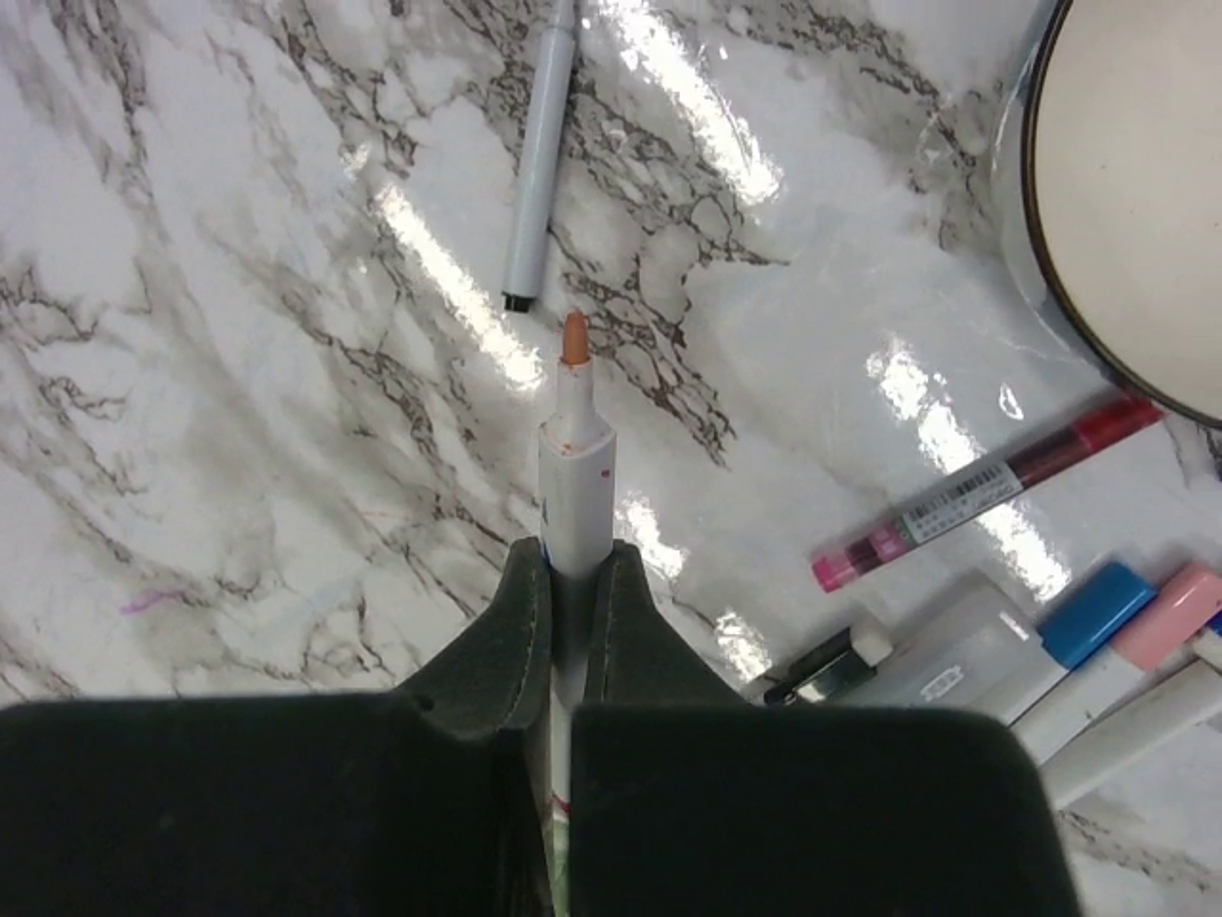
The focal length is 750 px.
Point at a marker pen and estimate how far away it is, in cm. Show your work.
Location: (1190, 600)
Endpoints: (1106, 645), (1139, 682)
Span in the image = √((1139 - 1106)² + (682 - 645)²) = 50 px
Physical span ≈ 1.3 cm
Distance from the camera = focal length · physical span / span in the image = 750 · 1.3 / 50 = 19.5 cm
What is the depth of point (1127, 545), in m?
0.199
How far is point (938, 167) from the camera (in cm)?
18.5
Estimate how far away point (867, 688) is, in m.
0.215
